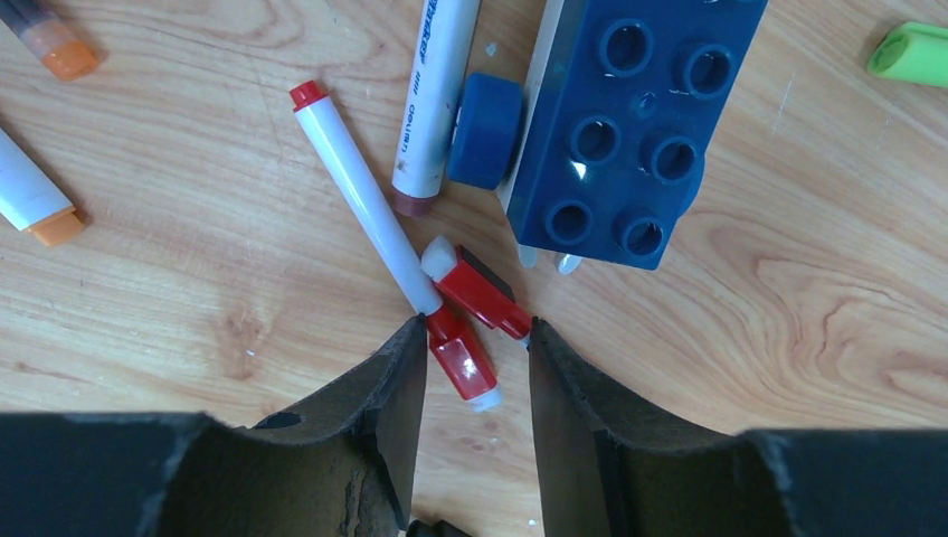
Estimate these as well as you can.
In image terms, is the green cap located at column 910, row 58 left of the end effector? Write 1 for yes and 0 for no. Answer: 0
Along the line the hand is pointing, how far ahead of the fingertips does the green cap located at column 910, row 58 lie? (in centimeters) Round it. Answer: Approximately 4 centimeters.
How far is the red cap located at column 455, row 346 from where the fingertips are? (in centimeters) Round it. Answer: 1 centimeter away.
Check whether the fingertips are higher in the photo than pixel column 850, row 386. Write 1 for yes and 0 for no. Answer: 1.
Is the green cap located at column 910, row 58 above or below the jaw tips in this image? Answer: The green cap located at column 910, row 58 appears above the jaw tips in the image.
